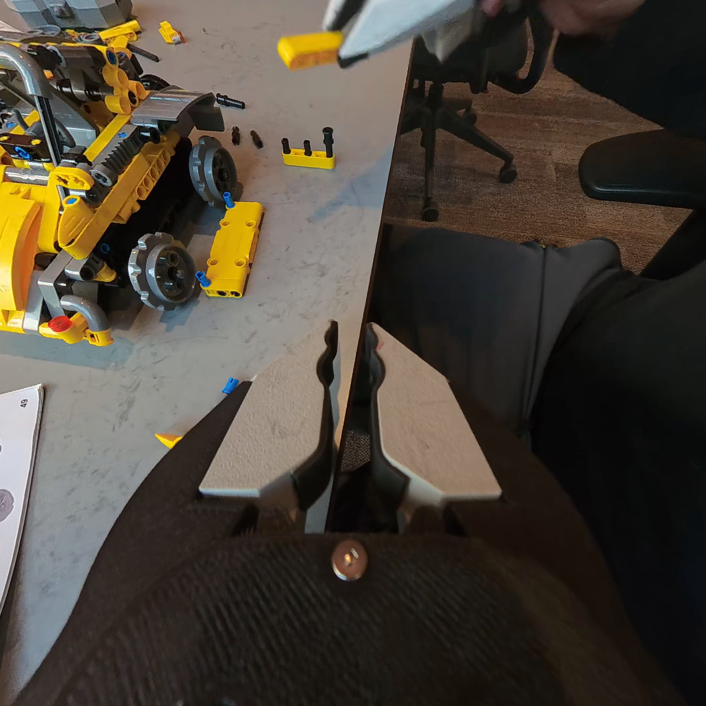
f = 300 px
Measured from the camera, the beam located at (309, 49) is 14 cm away.
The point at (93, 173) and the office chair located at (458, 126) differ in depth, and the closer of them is the point at (93, 173).
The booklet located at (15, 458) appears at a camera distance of 14 cm.
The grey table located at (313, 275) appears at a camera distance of 18 cm.
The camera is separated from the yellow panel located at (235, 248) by 18 cm.
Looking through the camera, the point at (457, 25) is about 16 cm away.
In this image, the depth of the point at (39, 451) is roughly 14 cm.
